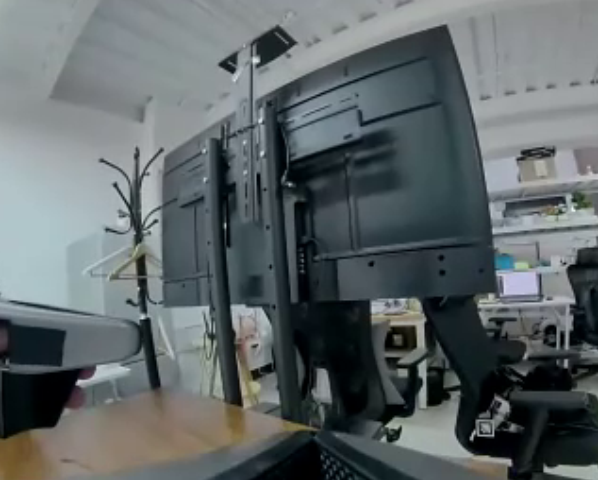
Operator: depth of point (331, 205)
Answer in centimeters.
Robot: 70.0 centimeters, roughly.
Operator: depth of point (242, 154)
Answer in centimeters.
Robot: 77.5 centimeters, roughly.
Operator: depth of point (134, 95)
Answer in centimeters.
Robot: 248.0 centimeters, roughly.
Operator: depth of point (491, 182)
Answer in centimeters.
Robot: 285.6 centimeters, roughly.
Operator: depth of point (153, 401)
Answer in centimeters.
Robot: 71.0 centimeters, roughly.
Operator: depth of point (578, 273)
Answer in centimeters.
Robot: 185.1 centimeters, roughly.
